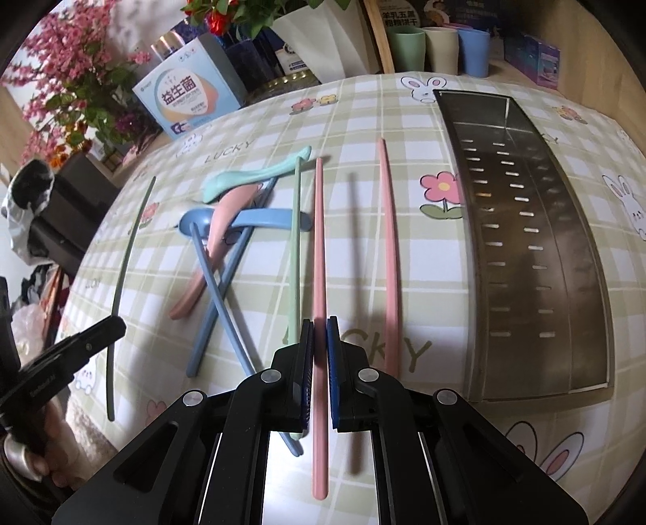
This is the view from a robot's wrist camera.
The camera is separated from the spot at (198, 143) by 41.1cm.
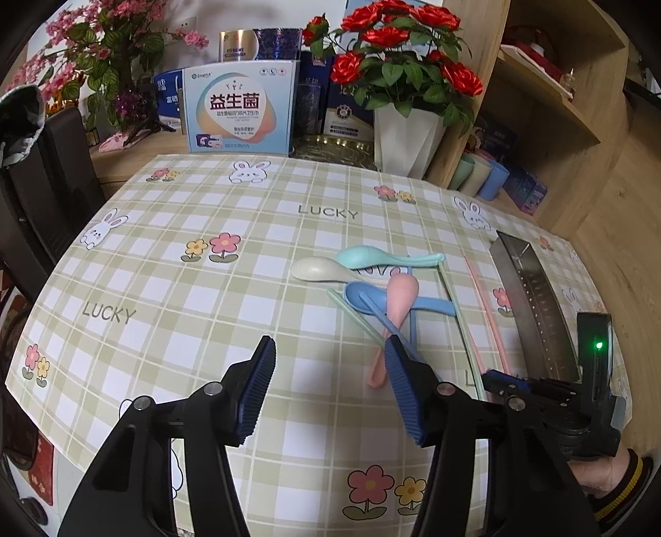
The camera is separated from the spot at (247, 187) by 40.4cm.
